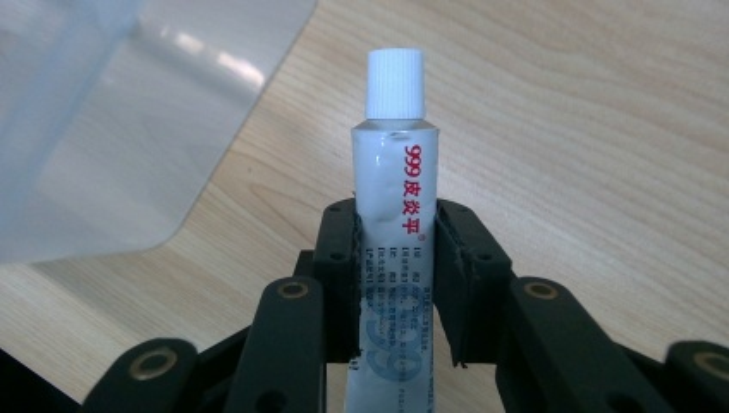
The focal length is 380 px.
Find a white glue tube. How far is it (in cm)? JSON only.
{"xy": [392, 138], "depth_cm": 8.7}
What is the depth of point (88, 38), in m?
0.195
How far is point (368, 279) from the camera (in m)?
0.094
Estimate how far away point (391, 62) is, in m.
0.089
